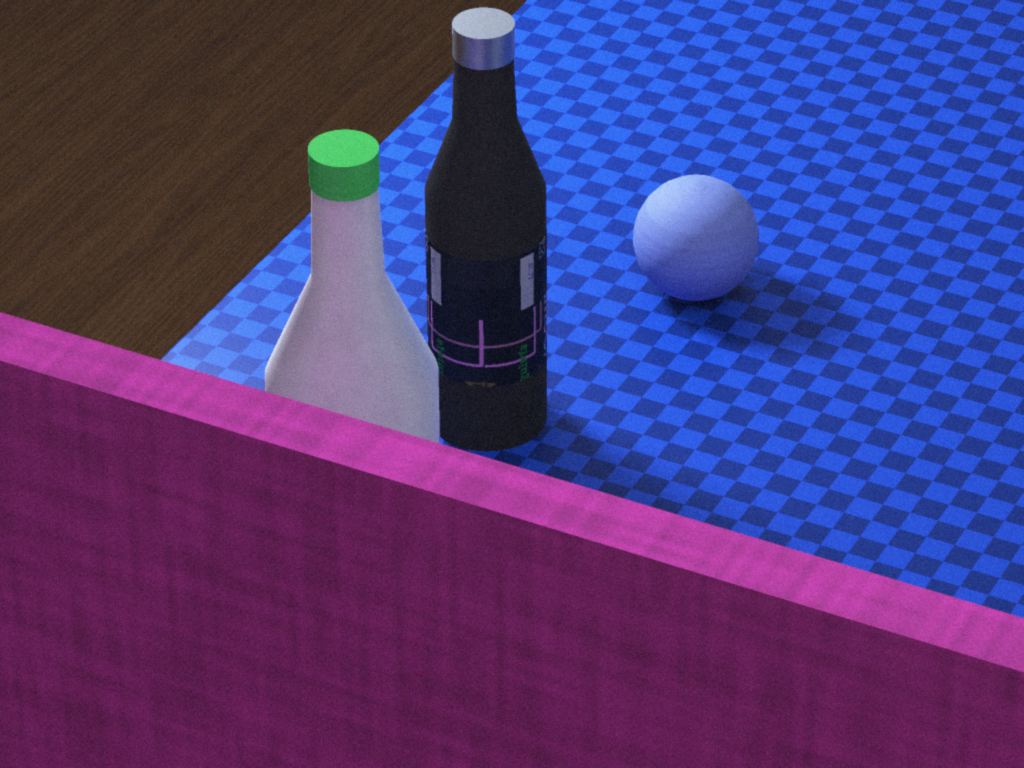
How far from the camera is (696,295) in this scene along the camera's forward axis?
6.799 feet

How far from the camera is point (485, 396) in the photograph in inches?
77.43

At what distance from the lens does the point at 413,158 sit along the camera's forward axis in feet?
7.27

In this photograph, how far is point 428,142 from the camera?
2.23 metres

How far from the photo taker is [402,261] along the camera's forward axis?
6.986ft

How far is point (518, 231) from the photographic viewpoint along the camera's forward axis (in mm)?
1916

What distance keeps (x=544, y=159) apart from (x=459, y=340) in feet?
0.94

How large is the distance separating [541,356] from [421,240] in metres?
0.20

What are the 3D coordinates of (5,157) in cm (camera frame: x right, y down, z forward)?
(-46.2, -20.7, 359.4)

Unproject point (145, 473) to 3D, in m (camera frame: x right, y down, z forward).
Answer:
(-0.101, 0.025, 1.080)

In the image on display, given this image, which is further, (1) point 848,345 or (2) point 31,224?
(2) point 31,224

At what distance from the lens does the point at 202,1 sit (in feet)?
12.55

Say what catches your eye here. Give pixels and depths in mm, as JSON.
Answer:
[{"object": "bottle", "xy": [487, 250], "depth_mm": 1917}]

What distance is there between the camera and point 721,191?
6.776 feet

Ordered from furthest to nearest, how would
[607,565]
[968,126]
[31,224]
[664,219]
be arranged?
[31,224] → [968,126] → [664,219] → [607,565]

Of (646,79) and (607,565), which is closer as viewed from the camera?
(607,565)

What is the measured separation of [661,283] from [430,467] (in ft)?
3.41

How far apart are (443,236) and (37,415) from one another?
0.84m
